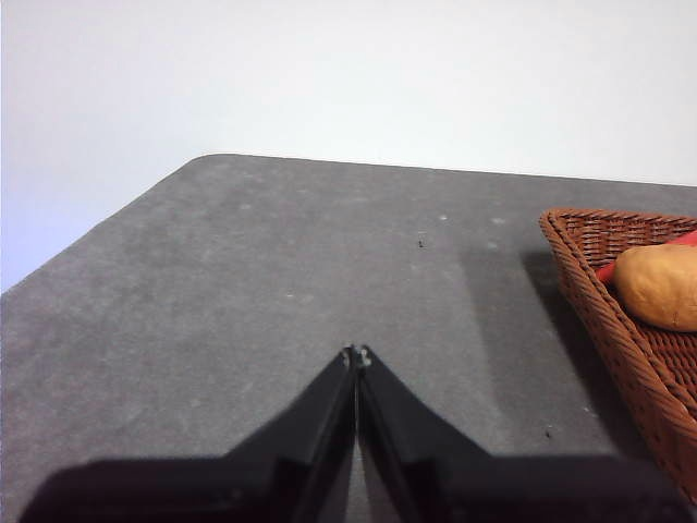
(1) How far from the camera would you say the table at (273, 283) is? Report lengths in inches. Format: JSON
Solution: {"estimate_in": 16.9}
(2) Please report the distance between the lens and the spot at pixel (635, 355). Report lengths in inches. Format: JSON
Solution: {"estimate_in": 10.2}
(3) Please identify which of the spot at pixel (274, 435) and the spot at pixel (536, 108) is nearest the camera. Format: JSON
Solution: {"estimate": "spot at pixel (274, 435)"}
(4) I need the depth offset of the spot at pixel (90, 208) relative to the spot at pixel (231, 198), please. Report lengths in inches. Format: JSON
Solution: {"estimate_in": 8.2}
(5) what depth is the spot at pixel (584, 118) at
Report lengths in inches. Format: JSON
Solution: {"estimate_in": 27.9}
